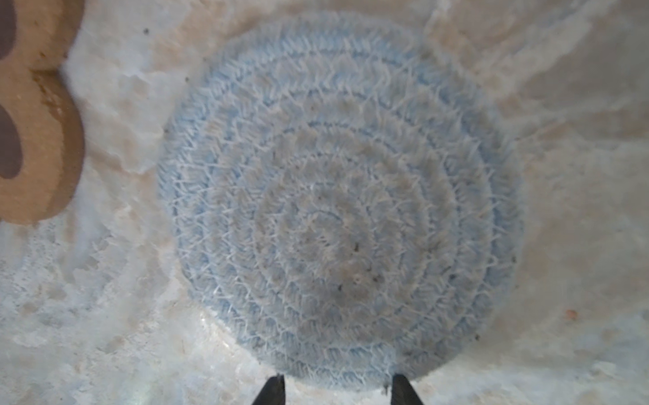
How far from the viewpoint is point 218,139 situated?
98 millimetres

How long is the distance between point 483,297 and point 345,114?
68 millimetres

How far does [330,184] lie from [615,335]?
0.317ft

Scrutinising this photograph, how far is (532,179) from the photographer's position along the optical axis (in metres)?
0.08

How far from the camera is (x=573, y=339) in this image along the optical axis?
0.09 meters

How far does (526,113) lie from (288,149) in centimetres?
6.8

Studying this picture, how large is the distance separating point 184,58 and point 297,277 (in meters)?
0.07

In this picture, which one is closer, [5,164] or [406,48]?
[406,48]

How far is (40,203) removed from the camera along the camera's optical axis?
106 millimetres

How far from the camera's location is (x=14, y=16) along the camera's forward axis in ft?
0.31

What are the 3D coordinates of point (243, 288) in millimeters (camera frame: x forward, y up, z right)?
(109, -29, -29)

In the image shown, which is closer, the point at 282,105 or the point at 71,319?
the point at 282,105

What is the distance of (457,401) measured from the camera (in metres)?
0.10

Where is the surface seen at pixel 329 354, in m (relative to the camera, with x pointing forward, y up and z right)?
(0.107, -0.052, 0.002)

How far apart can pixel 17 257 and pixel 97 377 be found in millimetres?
57

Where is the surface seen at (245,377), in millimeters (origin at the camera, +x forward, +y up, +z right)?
(116, -65, -31)

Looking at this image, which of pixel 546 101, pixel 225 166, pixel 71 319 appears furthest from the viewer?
pixel 71 319

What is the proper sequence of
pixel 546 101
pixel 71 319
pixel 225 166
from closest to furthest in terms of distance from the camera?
pixel 546 101, pixel 225 166, pixel 71 319

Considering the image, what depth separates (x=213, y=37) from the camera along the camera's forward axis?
9.2 cm

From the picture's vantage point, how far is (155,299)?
11.5 cm

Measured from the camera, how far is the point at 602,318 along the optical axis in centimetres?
8.6

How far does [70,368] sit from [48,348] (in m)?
0.01

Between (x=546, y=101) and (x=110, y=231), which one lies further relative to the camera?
(x=110, y=231)
